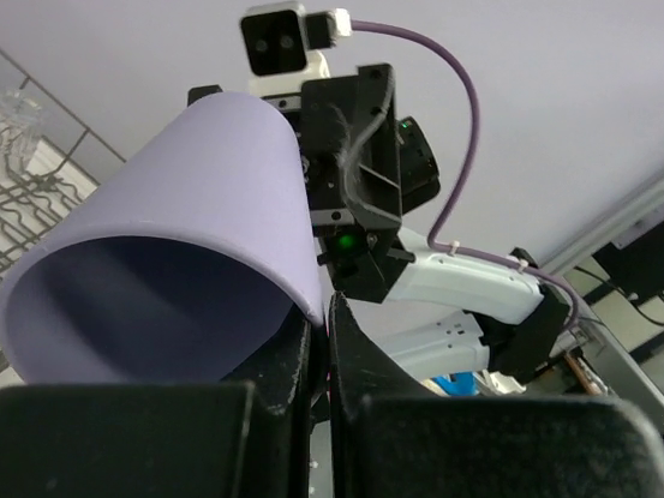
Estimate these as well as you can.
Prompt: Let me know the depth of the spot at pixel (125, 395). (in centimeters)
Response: roughly 3.4 centimeters

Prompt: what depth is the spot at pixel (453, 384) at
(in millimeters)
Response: roughly 1137 millimeters

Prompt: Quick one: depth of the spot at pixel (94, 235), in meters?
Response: roughly 0.099 meters

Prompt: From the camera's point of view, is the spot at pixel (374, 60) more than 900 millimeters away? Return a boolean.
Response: false

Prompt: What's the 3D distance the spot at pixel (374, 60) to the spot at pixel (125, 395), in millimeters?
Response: roughly 713 millimeters

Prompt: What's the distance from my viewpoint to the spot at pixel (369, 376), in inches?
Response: roughly 3.3 inches

